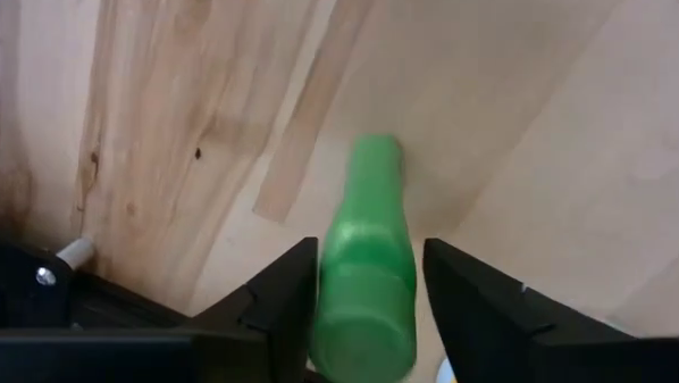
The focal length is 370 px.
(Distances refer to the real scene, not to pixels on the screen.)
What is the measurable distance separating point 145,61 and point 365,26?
0.093 m

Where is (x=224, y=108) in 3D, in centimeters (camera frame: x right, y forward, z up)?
(-5.0, 16.0, 3.6)

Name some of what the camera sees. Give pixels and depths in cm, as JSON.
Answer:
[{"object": "green mini bottle", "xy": [365, 283], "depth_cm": 7.8}]

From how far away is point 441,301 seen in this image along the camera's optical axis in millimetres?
88

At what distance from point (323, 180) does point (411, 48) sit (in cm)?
6.7

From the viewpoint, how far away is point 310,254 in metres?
0.091

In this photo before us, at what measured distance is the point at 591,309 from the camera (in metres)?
0.186

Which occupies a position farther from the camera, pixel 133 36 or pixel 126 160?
pixel 126 160

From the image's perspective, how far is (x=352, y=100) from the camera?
0.502ft

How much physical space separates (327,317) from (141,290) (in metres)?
0.180

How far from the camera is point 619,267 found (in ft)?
0.573

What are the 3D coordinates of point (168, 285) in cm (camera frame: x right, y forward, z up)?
(-9.8, 20.8, -5.4)

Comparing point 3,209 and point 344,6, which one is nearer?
point 344,6

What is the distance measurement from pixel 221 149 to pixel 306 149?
0.128ft

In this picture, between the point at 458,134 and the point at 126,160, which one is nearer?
the point at 458,134

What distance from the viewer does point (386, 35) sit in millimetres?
141

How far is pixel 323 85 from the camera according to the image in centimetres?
15.2

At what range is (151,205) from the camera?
0.185 meters
